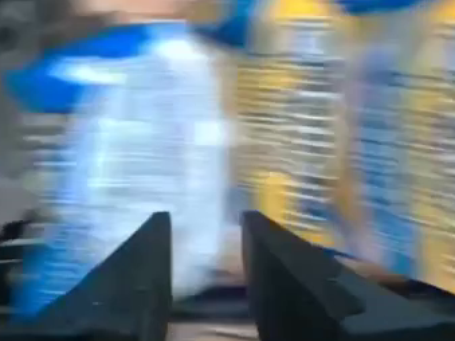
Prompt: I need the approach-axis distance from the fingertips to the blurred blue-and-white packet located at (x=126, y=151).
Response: The fingertips would come level with the blurred blue-and-white packet located at (x=126, y=151) after a forward move of 5.7 centimeters.

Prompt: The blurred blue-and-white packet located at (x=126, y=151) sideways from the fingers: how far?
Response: Measured left/right from the fingertips, the blurred blue-and-white packet located at (x=126, y=151) sits 2.7 centimeters to the left.

